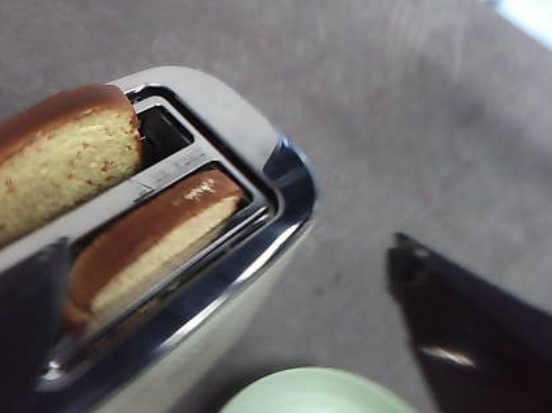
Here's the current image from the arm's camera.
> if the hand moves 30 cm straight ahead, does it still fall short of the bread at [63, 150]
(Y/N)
N
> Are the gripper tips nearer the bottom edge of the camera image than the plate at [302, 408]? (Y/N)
N.
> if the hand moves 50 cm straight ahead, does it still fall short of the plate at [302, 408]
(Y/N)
N
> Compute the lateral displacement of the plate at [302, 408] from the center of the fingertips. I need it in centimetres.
5.4 cm to the right, approximately.
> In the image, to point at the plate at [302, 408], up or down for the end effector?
Go down to aim at the plate at [302, 408].
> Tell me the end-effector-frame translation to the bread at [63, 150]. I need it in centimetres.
The TCP reaches the bread at [63, 150] after a tool-frame translation of 8.8 cm to the left, 4.4 cm down and 17.2 cm forward.
